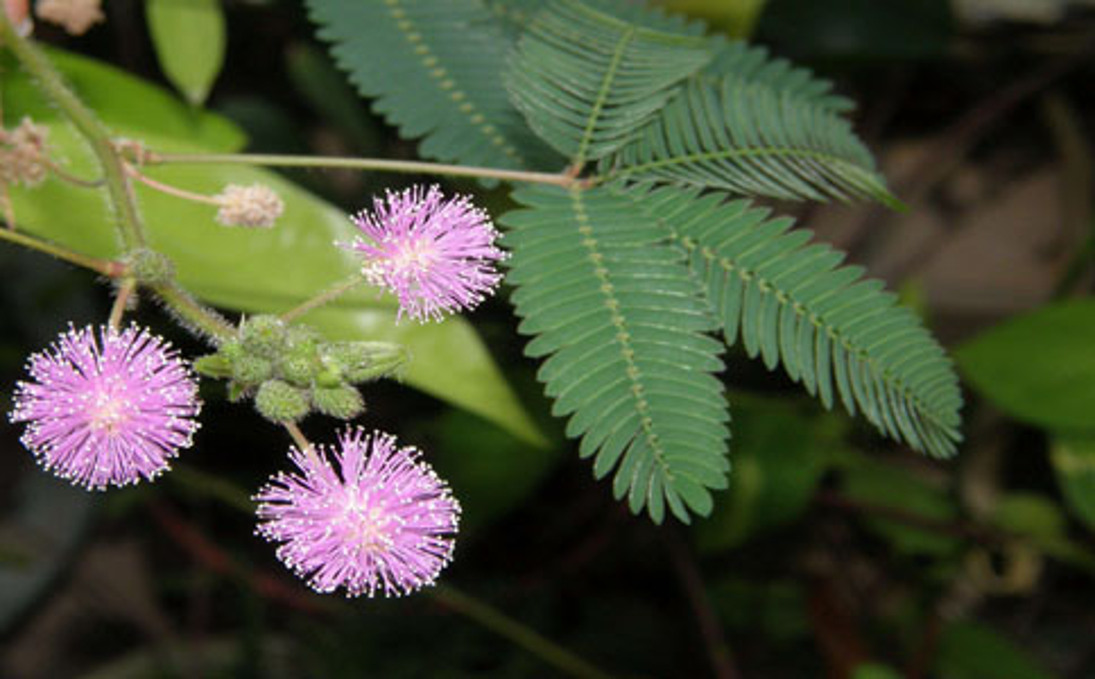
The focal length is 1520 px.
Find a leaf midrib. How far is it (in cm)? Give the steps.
Pixel: (618, 327)
Edge pixels: (573, 188), (666, 474)
Span in the image = √((666 − 573)² + (474 − 188)²) = 301 px
Physical span ≈ 2.9 cm
Depth = focal length × physical span ÷ span in the image = 1520 × 2.9 ÷ 301 = 14.6 cm
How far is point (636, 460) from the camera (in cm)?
14.4
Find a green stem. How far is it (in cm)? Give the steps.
Pixel: (363, 166)
Edge pixels: (145, 157), (575, 179)
Span in the image = √((575 − 145)² + (179 − 157)²) = 431 px
Physical span ≈ 4.5 cm
Depth = focal length × physical span ÷ span in the image = 1520 × 4.5 ÷ 431 = 15.9 cm
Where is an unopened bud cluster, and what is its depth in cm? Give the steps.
Pixel: (299, 370)
Edge pixels: (197, 363), (397, 372)
Span in the image = √((397 − 197)² + (372 − 363)²) = 200 px
Physical span ≈ 1.9 cm
Depth = focal length × physical span ÷ span in the image = 1520 × 1.9 ÷ 200 = 14.4 cm
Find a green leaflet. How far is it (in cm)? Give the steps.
Pixel: (815, 315)
Edge pixels: (621, 193), (960, 437)
Span in the image = √((960 − 621)² + (437 − 193)²) = 418 px
Physical span ≈ 4.3 cm
Depth = focal length × physical span ÷ span in the image = 1520 × 4.3 ÷ 418 = 15.6 cm
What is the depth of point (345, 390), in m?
0.143
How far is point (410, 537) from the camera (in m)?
0.142
